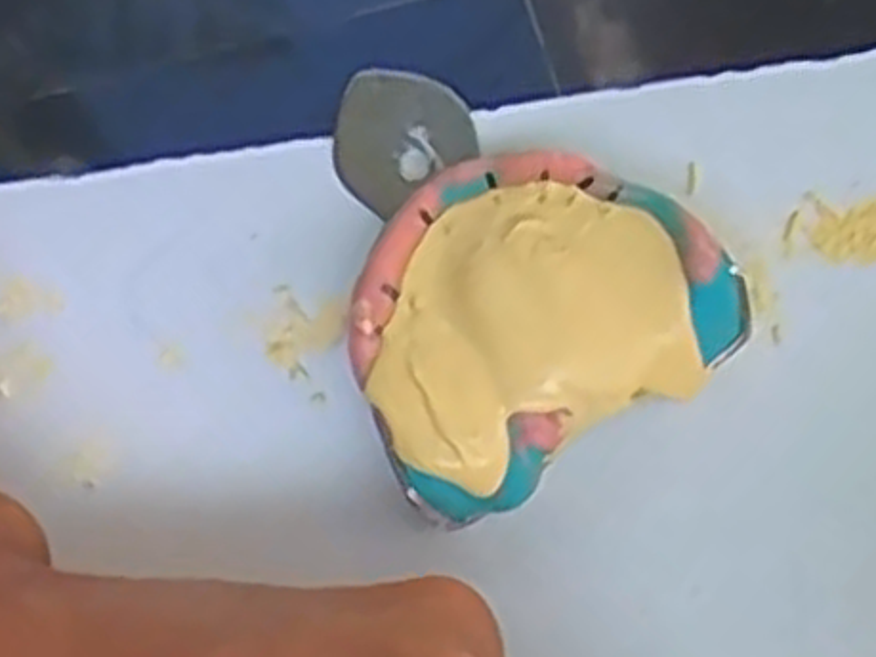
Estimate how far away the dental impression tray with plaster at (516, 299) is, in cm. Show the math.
Edge pixels: (444, 83), (444, 527)
Physical span ≈ 8.6 cm
Span in pixels = 527 − 83 = 444 px
Focal length ≈ 1310 px
Distance from the camera = focal length × physical span ÷ span in pixels = 1310 × 8.6 ÷ 444 = 25.4 cm
